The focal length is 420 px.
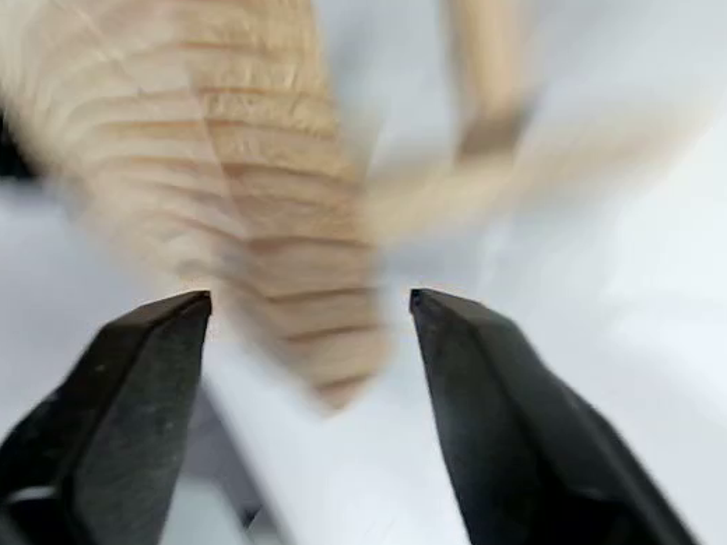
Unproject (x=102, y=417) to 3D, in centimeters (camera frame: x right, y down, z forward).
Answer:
(-3.5, 1.9, 5.4)

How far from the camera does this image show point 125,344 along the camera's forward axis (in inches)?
2.57

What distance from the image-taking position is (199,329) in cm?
8.9

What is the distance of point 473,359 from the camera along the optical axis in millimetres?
72

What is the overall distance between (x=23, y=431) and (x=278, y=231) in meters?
0.063

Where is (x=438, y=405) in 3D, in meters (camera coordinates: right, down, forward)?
(0.016, 0.029, 0.093)

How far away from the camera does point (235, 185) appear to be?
0.321ft

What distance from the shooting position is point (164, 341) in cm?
7.3

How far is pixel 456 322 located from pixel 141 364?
0.178ft

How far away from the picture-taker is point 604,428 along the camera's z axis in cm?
6.3

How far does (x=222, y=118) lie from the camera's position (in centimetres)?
9.4

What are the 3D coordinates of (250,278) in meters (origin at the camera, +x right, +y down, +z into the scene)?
(-0.029, 0.002, 0.106)

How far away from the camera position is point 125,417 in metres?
0.059

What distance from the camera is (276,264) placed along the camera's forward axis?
104 mm

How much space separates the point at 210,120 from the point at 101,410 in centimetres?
6.6
